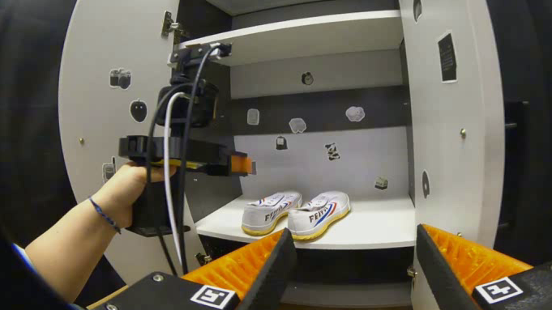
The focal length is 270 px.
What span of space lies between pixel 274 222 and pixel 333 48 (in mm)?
494

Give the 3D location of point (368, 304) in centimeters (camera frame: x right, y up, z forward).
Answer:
(17.9, -42.6, 50.0)

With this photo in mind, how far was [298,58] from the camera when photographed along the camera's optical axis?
677 millimetres

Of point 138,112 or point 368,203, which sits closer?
point 138,112

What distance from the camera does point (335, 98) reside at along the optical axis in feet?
2.19

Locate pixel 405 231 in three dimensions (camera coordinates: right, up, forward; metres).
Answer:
(0.243, -0.187, 0.451)

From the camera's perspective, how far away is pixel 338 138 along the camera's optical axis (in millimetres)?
690

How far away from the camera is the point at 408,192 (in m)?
0.66

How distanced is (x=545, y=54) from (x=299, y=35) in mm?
891

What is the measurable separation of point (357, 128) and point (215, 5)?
0.57 m

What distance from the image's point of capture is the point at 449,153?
0.18 meters

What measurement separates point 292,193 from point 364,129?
0.28 meters

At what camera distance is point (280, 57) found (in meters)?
0.67

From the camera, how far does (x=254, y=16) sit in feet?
2.20

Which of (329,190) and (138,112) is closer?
(138,112)

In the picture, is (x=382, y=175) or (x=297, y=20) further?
(x=382, y=175)

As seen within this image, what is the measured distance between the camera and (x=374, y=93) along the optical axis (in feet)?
2.05

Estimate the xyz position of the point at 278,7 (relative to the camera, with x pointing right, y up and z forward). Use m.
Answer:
(-0.020, 0.476, 0.639)

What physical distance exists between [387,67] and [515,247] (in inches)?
37.77

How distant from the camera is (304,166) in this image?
744 millimetres

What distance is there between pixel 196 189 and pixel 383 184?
0.50 meters
